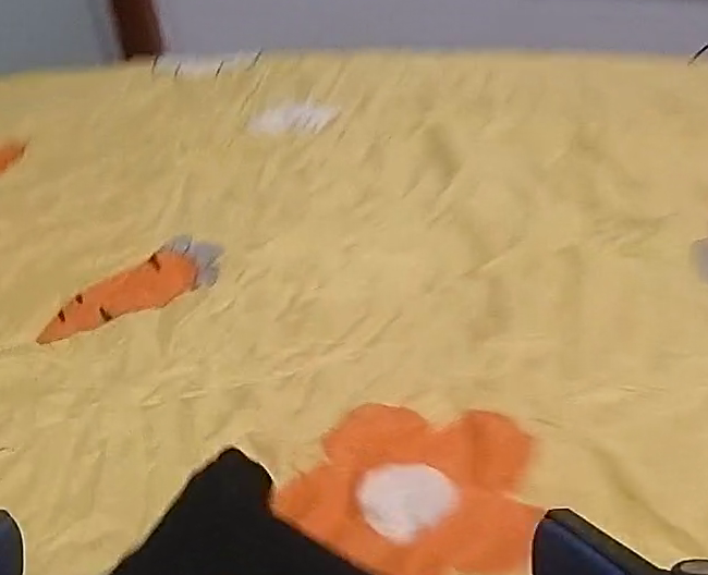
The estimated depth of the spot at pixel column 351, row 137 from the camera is 52.1 centimeters.
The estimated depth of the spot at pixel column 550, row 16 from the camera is 119.8 centimeters.
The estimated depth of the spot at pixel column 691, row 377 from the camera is 28.4 centimeters.
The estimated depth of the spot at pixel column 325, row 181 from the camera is 46.6 centimeters.
